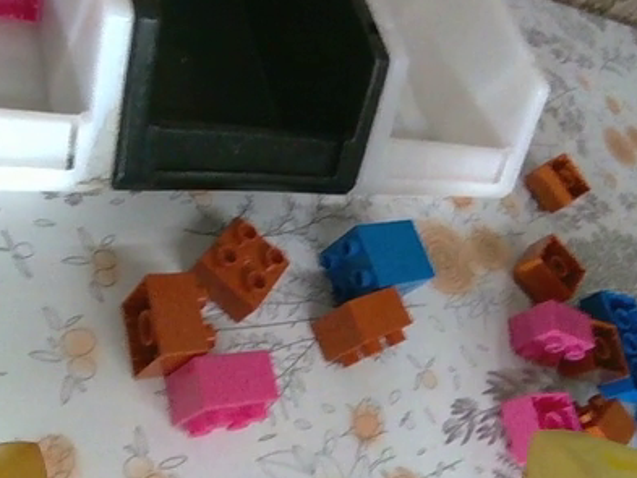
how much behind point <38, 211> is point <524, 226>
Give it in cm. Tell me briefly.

Looks like 18.3 centimetres.

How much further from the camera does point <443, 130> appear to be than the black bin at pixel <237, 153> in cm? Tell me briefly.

I'd say 13.9 centimetres.

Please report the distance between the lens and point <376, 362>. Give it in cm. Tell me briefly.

Around 30.8 centimetres.

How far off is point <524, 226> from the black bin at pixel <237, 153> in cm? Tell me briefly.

Somewhere around 23.8 centimetres.

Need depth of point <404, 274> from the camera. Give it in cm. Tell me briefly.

About 30.0 centimetres from the camera.

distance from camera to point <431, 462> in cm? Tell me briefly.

29.9 centimetres.

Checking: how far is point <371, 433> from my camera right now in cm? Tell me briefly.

Depth: 28.8 centimetres.

